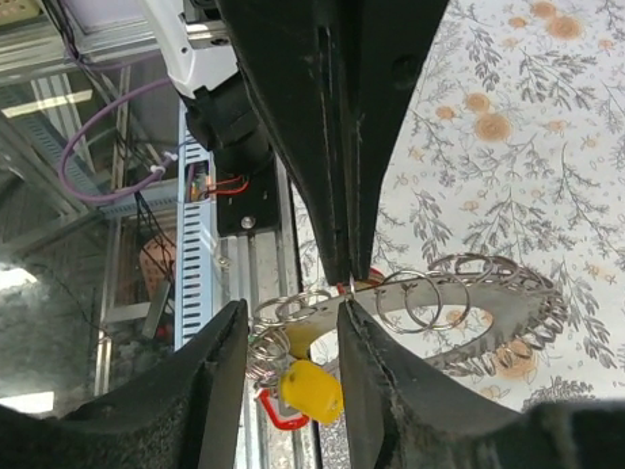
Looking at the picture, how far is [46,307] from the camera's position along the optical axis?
0.563m

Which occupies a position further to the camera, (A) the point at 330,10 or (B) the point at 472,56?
(B) the point at 472,56

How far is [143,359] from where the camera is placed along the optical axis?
1.699 feet

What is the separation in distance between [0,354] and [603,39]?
30.26 inches

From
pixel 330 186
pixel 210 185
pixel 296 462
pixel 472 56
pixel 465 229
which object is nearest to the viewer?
pixel 330 186

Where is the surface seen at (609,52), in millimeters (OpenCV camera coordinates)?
(346, -213, 627)

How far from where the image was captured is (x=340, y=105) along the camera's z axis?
5.31 inches

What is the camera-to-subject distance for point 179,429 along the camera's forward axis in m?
0.061

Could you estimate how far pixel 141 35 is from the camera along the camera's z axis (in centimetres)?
76.1

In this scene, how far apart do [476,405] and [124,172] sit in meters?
0.632

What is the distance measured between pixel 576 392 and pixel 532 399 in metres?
0.037

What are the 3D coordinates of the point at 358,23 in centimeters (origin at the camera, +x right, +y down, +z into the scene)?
(1.0, -4.5, 11.4)

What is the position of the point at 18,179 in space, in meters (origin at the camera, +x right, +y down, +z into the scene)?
(-0.376, -0.070, 0.663)

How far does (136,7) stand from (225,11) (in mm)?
762

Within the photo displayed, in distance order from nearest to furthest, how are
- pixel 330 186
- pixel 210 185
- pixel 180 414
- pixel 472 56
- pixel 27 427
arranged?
1. pixel 27 427
2. pixel 180 414
3. pixel 330 186
4. pixel 210 185
5. pixel 472 56

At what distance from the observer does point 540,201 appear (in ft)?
1.785

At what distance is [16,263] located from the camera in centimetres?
59.8

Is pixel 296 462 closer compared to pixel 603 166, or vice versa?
pixel 296 462

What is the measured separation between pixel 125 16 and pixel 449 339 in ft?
2.125

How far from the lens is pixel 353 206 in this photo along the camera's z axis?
0.510 feet

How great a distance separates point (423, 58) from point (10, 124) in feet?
2.457

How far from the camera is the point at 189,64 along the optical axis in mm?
460
